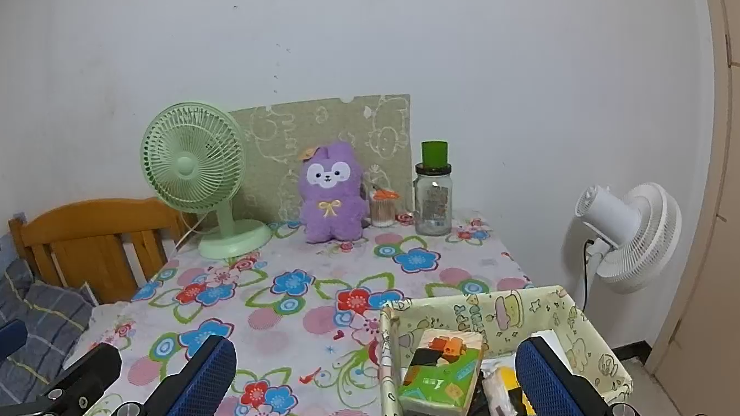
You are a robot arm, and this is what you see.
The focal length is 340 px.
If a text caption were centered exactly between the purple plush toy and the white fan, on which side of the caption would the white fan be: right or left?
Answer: Right
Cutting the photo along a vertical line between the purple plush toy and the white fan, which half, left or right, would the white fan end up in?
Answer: Right
